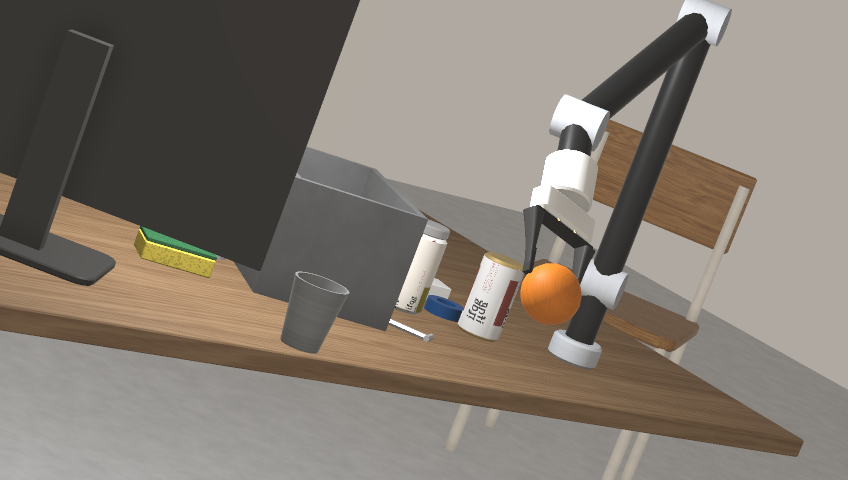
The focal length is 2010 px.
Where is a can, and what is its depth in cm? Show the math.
Position in the image: (491, 297)
Opposite edges: (476, 336), (506, 257)
Size in the image = sqrt((506 - 476)^2 + (336 - 257)^2) = 85 px
Real size ≈ 12.7 cm
Depth = focal length * real size / size in the image = 2010 * 12.7 / 85 = 300.3 cm
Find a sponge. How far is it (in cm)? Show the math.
Position in the image: (173, 253)
Opposite edges: (135, 240), (212, 269)
Size in the image = sqrt((212 - 135)^2 + (269 - 240)^2) = 82 px
Real size ≈ 11.2 cm
Depth = focal length * real size / size in the image = 2010 * 11.2 / 82 = 274.5 cm
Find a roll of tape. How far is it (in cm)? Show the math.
Position in the image: (443, 308)
Opposite edges: (426, 301), (460, 314)
Size in the image = sqrt((460 - 426)^2 + (314 - 301)^2) = 36 px
Real size ≈ 5.6 cm
Depth = focal length * real size / size in the image = 2010 * 5.6 / 36 = 312.7 cm
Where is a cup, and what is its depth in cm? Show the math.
Position in the image: (311, 311)
Opposite edges: (288, 305), (333, 322)
Size in the image = sqrt((333 - 288)^2 + (322 - 305)^2) = 48 px
Real size ≈ 6.0 cm
Depth = focal length * real size / size in the image = 2010 * 6.0 / 48 = 251.2 cm
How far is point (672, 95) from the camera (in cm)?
297.8
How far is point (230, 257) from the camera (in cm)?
250.4
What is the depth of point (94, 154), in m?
2.494
